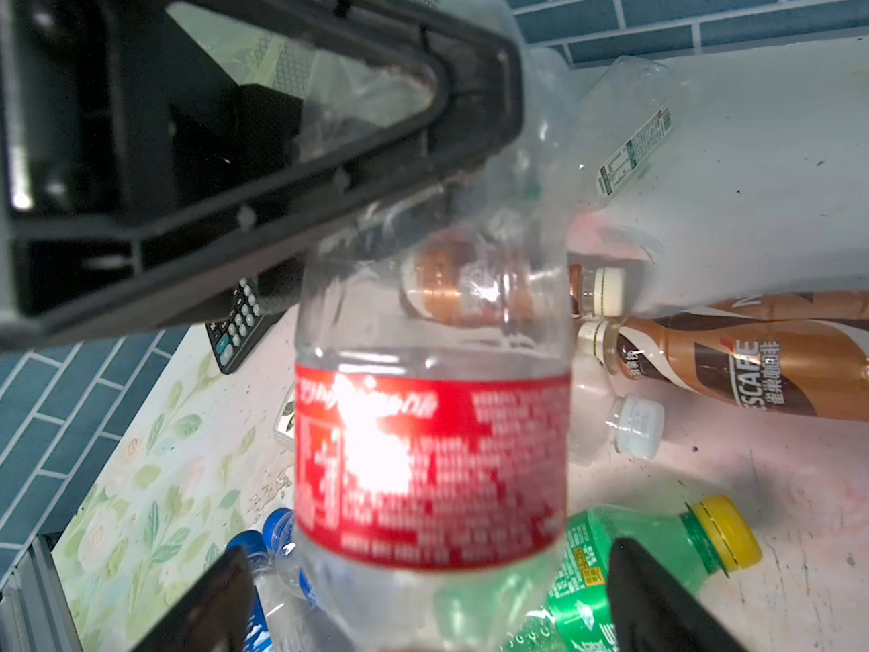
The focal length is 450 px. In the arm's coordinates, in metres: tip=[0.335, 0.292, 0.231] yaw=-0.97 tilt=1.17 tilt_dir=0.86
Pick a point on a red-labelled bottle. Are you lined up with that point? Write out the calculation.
Red-labelled bottle: pixel (432, 463)
Going straight down, the gripper lands at: (419, 565)
Gap right in the picture: about 0.016 m
Gap up in the picture: about 0.011 m
Picture right, in the arm's axes = (cos(yaw), sin(yaw)) = (cos(-0.97), sin(-0.97)) = (0.565, -0.825)
Picture up, in the arm's axes = (-sin(yaw), cos(yaw)) = (0.825, 0.565)
Move = gap right * picture right + gap up * picture up = 0.016 * (0.565, -0.825) + 0.011 * (0.825, 0.565) = (0.018, -0.007) m
Goal = tip + move = (0.335, 0.292) + (0.018, -0.007) = (0.353, 0.285) m
Distance to move = sqrt(0.018^2 + (-0.007)^2) = 0.019 m
Lined up (within 0.02 m)? 0.019 < 0.02, so yes
